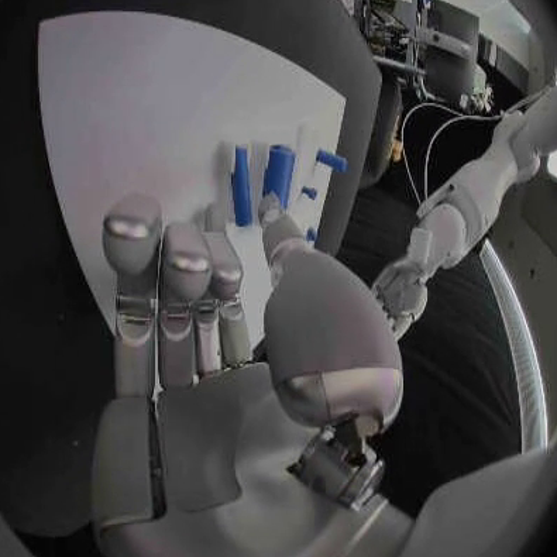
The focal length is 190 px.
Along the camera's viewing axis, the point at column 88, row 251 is 3 inches out.
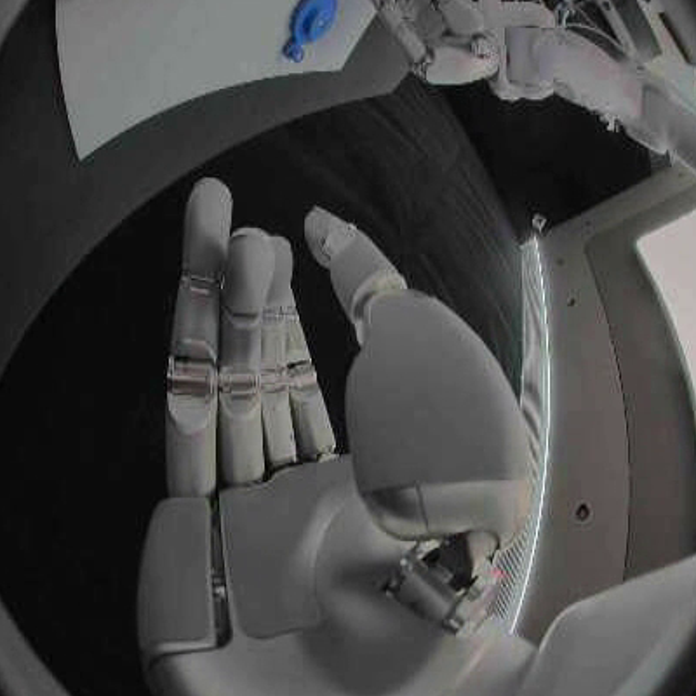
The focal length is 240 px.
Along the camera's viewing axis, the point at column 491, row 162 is 95 inches out.
